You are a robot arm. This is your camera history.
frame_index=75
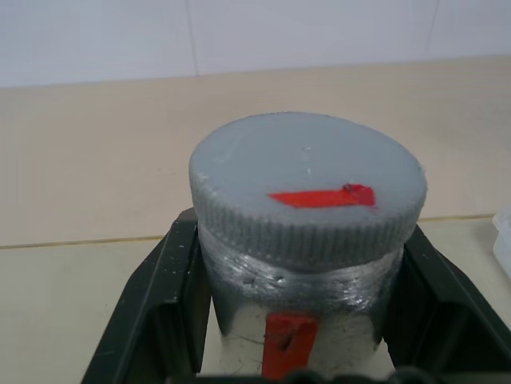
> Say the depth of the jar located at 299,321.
2.4 inches
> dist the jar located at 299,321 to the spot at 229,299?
0.6 inches
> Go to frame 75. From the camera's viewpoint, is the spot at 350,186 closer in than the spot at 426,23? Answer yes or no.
yes
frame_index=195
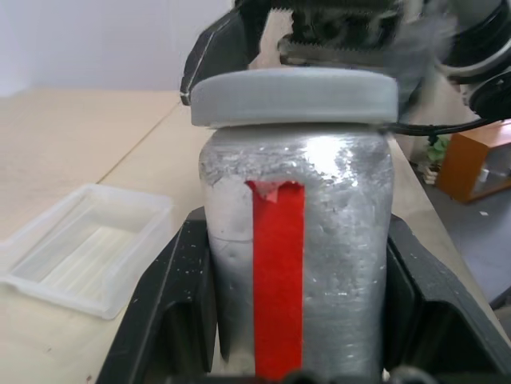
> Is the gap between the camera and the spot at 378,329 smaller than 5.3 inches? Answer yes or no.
yes
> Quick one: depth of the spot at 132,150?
17.5 inches
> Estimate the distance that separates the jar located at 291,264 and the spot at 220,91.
1.4 inches
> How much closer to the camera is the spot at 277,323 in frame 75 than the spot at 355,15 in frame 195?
1.9 inches
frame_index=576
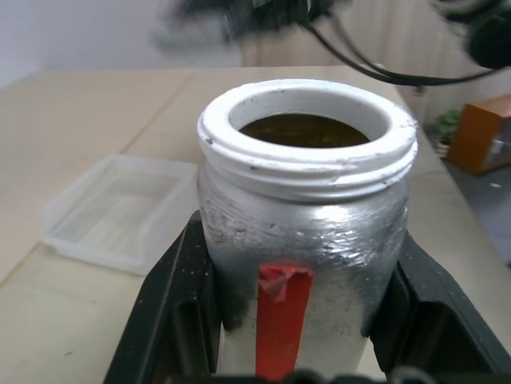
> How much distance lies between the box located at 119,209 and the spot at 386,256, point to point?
11.1 inches
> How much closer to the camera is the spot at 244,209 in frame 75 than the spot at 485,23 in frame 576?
7.2 inches
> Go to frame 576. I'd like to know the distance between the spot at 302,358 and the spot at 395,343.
0.8 inches
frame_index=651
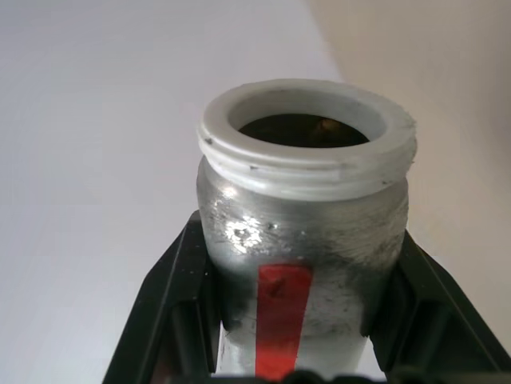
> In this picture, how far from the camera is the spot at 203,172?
2.5 inches
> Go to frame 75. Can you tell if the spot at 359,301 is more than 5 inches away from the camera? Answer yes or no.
no
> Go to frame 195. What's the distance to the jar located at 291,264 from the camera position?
2.3 inches
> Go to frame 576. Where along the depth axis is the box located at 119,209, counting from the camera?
11.7 inches
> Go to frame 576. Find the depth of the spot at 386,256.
2.4 inches
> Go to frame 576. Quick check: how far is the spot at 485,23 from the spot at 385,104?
9.9 inches
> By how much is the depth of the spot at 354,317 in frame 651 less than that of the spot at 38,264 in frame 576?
7.5 inches
